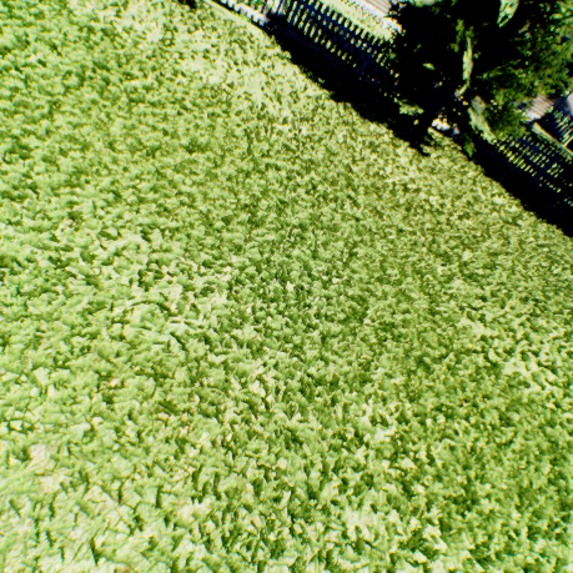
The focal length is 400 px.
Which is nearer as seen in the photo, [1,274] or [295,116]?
[1,274]

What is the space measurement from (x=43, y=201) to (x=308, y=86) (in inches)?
320

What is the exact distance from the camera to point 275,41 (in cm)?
1121

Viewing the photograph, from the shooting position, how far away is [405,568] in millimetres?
2684

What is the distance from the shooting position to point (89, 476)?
2.29 meters

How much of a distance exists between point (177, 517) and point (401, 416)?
214 centimetres

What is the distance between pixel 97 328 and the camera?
2.86 m

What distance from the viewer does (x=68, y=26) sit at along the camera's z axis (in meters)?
5.80

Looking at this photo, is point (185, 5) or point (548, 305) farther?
point (185, 5)

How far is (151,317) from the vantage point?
10.2 ft

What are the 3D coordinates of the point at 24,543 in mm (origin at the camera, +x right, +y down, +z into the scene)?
(-1225, 1202, 1923)

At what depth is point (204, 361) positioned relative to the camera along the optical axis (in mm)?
3117

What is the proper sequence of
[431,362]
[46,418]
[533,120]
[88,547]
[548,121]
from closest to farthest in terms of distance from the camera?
[88,547] → [46,418] → [431,362] → [533,120] → [548,121]

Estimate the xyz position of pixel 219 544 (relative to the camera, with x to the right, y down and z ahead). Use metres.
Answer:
(-0.39, 1.49, 2.35)

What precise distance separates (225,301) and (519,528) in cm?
320

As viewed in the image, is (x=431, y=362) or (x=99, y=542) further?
(x=431, y=362)

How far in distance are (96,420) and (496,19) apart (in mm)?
10382

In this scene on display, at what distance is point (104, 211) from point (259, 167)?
2483 mm

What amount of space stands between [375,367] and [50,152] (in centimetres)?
374

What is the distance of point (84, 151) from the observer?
4071mm

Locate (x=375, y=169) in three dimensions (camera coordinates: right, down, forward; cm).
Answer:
(173, -228, 766)

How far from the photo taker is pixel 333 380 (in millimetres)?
3512

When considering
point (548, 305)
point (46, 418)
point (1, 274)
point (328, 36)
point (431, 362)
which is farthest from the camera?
point (328, 36)
